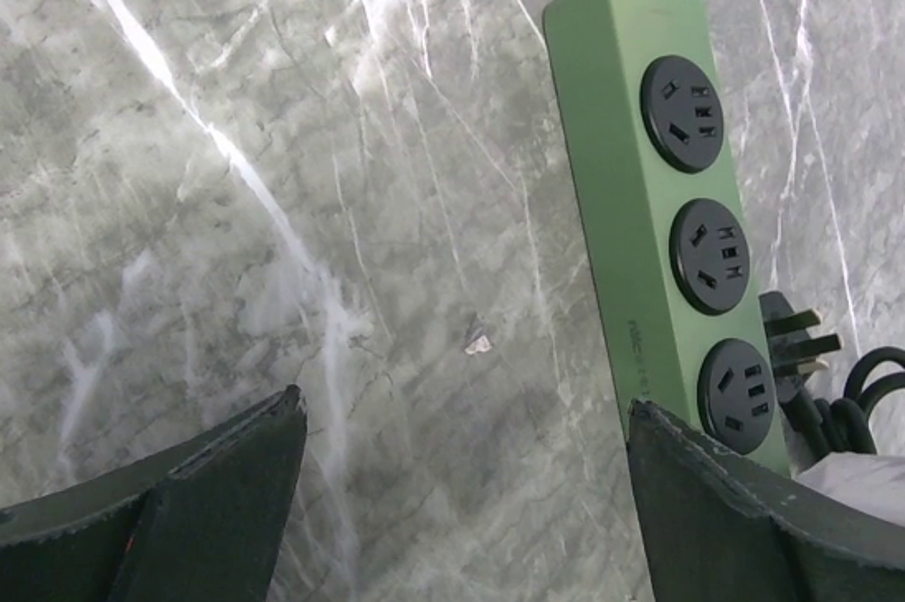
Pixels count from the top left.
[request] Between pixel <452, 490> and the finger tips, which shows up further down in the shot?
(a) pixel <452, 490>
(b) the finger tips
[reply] (a)
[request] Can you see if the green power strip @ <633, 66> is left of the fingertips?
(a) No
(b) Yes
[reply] (a)
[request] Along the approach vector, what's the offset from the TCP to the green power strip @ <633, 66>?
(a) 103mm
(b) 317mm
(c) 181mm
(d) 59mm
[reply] (a)
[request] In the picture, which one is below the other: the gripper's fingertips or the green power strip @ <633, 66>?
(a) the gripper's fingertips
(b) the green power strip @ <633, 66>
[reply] (a)
